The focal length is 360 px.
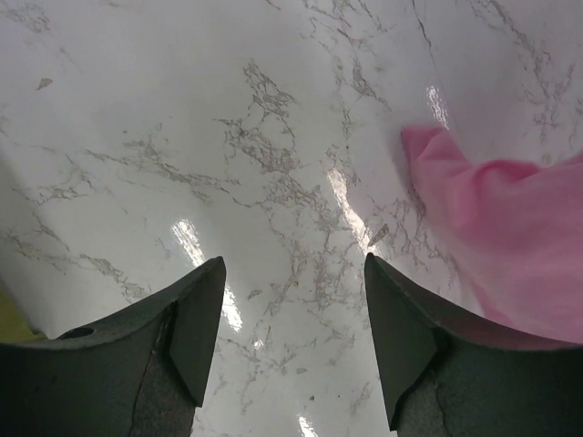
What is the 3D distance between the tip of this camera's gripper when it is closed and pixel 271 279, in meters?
0.174

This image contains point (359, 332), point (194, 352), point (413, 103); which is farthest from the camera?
point (359, 332)

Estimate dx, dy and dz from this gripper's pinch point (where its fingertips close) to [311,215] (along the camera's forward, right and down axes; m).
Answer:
(0.167, 0.015, -0.023)

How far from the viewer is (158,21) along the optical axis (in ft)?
0.875

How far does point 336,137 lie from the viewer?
31.0 centimetres

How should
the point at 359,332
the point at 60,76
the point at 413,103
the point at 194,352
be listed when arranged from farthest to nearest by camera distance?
the point at 359,332, the point at 413,103, the point at 60,76, the point at 194,352

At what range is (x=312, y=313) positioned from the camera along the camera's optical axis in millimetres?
333

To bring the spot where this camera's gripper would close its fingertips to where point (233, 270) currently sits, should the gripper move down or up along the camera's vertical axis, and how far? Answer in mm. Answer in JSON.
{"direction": "down", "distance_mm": 26}

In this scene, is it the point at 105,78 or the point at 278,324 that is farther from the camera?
the point at 278,324

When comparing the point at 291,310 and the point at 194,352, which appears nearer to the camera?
the point at 194,352

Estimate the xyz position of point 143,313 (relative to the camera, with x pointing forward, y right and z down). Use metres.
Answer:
(0.087, -0.038, 0.023)

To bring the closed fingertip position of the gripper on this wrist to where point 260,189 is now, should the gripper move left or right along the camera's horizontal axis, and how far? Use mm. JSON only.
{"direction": "left", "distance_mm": 29}

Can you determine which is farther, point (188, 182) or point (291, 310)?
point (291, 310)

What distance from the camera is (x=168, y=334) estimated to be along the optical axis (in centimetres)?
8.7

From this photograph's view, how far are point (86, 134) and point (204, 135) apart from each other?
0.087 metres

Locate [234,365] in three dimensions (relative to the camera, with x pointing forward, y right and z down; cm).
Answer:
(32.5, -5.7, 13.3)

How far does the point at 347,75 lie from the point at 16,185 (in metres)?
0.274

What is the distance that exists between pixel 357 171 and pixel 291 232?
80 millimetres

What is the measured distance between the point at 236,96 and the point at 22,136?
0.160m

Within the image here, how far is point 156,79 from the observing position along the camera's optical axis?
0.895ft

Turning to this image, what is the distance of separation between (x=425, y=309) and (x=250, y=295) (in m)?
0.243

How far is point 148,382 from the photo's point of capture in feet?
0.253

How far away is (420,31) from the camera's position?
309 millimetres

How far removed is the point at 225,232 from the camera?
30.3 centimetres

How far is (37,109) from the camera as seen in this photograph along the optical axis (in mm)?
260

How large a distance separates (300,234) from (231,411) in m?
0.179

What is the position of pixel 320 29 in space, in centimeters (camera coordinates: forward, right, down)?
(29.2, 1.9, -15.7)
